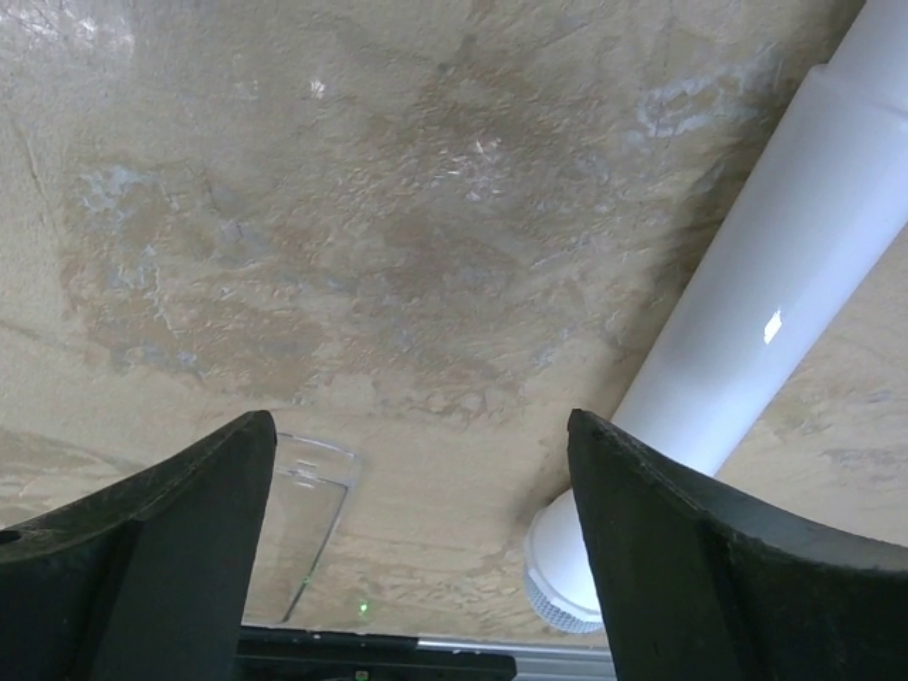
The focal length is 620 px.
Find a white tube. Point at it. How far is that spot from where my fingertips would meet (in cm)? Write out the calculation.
Where the fingertips would meet: pixel (416, 458), depth ≈ 14.8 cm
White tube: pixel (878, 124), depth ≈ 11.2 cm
Ahead = object depth - fingertip depth = 11.2 - 14.8 = -3.6 cm
Right of the fingertips ≈ 8.6 cm
Down from the fingertips ≈ -6.8 cm
Straight-line distance = √(ahead² + right² + down²) = √((-3.6)² + 8.6² + (-6.8)²) = 11.5 cm
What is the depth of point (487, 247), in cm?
16.2
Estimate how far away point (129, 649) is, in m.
0.078
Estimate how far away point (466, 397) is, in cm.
20.8
